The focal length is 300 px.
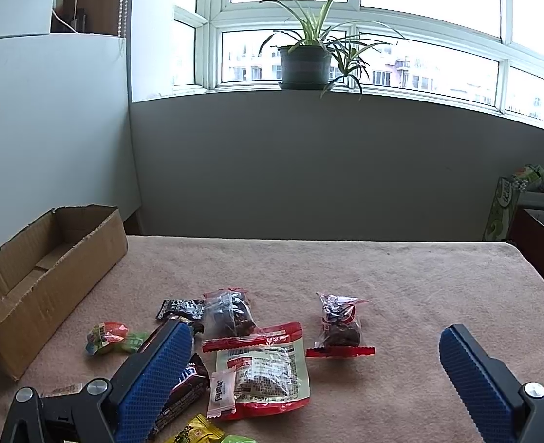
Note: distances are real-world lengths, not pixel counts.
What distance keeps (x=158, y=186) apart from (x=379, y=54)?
119.9cm

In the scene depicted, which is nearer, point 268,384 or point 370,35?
point 268,384

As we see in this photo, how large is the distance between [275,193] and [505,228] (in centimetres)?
69.1

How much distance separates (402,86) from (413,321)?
142.0cm

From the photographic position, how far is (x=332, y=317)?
23.3 cm

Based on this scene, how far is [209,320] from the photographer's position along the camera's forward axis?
0.797 feet

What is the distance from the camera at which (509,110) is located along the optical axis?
1.236 metres

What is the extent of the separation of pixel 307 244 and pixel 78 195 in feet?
1.769

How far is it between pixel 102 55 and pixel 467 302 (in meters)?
0.885

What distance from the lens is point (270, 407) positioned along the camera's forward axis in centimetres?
17.9

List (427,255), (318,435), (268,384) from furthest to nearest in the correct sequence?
(427,255), (268,384), (318,435)

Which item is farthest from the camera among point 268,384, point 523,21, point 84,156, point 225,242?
point 523,21

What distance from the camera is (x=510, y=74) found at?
44.98 inches

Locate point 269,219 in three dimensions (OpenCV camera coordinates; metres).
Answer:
(-0.007, -0.007, 0.860)

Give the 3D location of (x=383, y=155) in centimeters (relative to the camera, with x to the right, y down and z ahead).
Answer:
(29.2, -18.0, 74.6)

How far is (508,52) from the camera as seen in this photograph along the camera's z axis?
1.074m

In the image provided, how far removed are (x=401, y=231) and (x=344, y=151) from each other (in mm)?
302

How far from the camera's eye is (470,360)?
69 millimetres

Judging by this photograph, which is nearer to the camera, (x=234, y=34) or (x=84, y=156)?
(x=84, y=156)

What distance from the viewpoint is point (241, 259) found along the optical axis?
14.48 inches

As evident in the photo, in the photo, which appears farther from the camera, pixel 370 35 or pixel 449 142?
pixel 370 35

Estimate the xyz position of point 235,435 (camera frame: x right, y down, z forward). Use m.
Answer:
(-0.029, 0.140, 0.161)

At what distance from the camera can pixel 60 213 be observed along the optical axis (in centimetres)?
39.7
